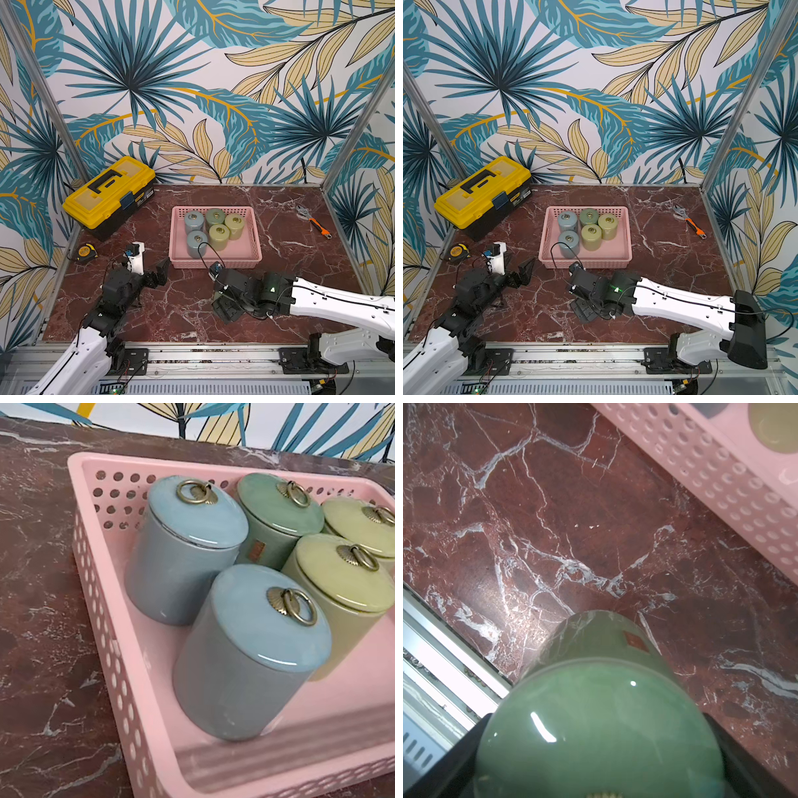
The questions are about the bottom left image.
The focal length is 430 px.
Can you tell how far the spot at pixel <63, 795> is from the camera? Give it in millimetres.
242 mm
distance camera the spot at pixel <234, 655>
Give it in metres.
0.252 m
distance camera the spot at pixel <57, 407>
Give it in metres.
0.523 m
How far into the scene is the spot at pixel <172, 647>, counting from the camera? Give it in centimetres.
33.9 cm
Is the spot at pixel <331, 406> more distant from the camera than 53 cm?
yes
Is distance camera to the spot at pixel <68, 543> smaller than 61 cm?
yes
